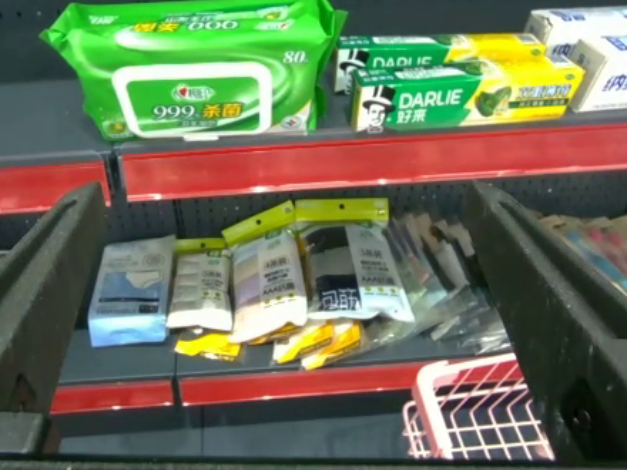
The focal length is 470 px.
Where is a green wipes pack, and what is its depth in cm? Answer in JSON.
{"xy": [197, 63], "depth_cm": 33.1}
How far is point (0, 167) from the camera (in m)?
0.398
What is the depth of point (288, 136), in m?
0.399
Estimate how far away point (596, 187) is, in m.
0.869
